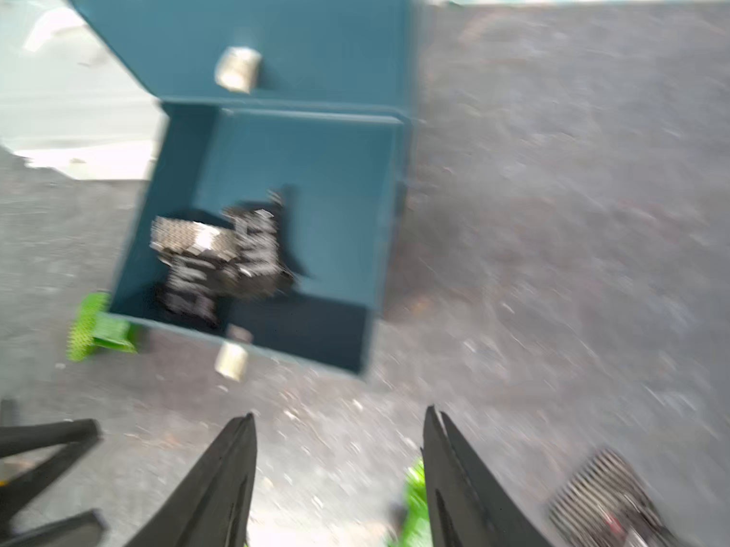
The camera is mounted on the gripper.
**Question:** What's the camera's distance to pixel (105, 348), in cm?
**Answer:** 33 centimeters

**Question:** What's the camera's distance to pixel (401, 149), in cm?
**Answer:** 22 centimeters

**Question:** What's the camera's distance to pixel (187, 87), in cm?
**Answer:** 21 centimeters

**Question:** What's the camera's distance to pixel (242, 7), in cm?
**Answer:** 15 centimeters

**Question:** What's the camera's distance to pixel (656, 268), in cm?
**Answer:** 31 centimeters

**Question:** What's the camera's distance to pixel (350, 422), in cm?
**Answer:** 29 centimeters

